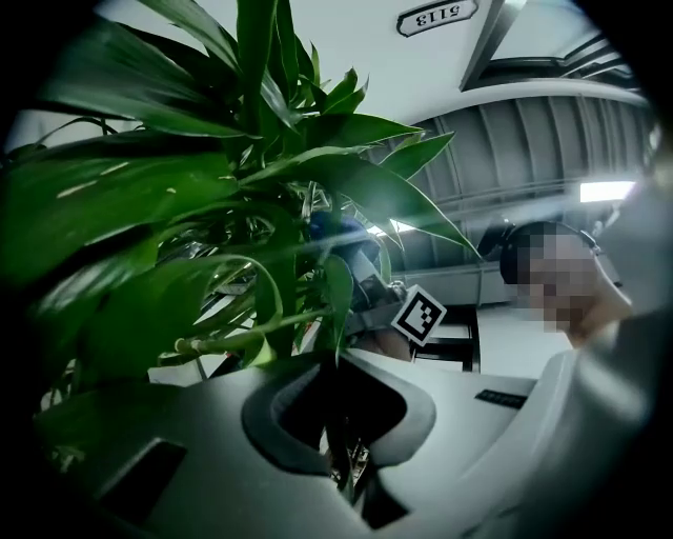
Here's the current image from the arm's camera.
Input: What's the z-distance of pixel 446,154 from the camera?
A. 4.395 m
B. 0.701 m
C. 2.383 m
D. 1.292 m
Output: D.
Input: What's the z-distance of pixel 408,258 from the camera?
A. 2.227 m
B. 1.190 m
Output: A.
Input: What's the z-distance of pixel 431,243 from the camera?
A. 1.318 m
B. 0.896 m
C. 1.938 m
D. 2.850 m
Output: C.
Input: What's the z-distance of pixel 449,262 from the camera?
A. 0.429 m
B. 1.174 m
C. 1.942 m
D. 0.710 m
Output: C.
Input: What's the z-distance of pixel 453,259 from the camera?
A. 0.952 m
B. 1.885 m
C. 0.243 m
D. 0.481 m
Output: B.
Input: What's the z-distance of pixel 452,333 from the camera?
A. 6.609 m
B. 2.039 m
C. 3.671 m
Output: B.
